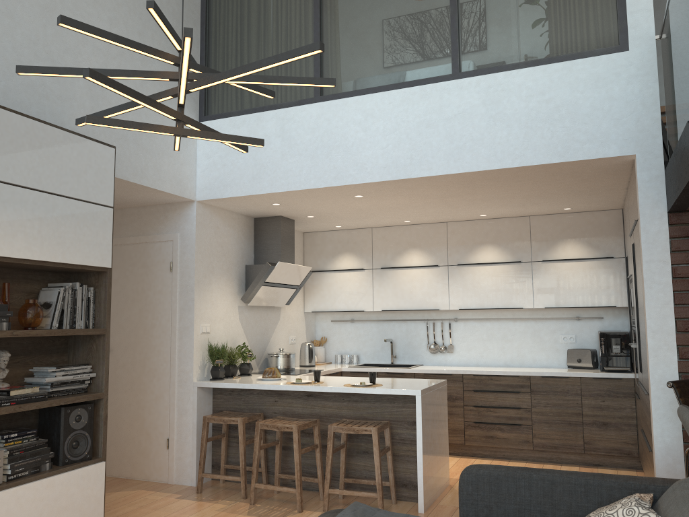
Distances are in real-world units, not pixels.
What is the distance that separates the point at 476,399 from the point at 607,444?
4.02ft

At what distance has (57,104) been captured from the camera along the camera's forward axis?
388 centimetres

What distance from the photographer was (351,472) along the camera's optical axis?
4.65 metres

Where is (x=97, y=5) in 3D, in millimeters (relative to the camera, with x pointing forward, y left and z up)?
(4250, 1756, 1799)

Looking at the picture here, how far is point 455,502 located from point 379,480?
2.31ft

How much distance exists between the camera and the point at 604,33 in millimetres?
4056

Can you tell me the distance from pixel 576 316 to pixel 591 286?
456mm

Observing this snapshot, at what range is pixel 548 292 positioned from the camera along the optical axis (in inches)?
235

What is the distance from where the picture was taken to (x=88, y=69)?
1.69 metres

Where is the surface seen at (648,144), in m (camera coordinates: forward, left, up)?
(3.84, -1.96, 0.73)

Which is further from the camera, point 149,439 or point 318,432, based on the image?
point 149,439

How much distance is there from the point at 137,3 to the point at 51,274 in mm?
2271

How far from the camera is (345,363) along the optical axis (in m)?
6.97

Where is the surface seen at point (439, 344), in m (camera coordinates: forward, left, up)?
(6.67, -1.06, -0.96)

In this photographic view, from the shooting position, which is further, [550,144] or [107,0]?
[107,0]

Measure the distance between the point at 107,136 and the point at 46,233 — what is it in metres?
1.18

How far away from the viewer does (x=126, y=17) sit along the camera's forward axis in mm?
4515

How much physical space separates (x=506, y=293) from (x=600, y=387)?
1.25 m

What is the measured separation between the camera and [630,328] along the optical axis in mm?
5383

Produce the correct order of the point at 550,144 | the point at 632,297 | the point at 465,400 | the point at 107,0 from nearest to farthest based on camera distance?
the point at 550,144, the point at 107,0, the point at 632,297, the point at 465,400

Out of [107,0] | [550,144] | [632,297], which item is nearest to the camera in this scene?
[550,144]

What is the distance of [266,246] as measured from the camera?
5.99 meters

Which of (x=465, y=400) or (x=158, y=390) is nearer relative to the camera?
(x=158, y=390)
